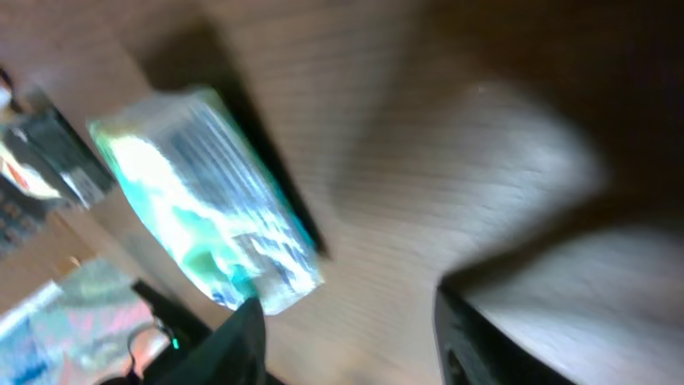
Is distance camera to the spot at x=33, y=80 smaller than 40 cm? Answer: yes
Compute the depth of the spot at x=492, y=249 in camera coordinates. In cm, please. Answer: 8 cm
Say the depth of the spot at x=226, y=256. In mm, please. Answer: 105 mm
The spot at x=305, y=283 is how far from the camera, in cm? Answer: 12 cm
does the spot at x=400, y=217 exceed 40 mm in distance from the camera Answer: yes
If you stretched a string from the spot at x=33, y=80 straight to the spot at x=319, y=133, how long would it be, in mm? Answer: 219 mm
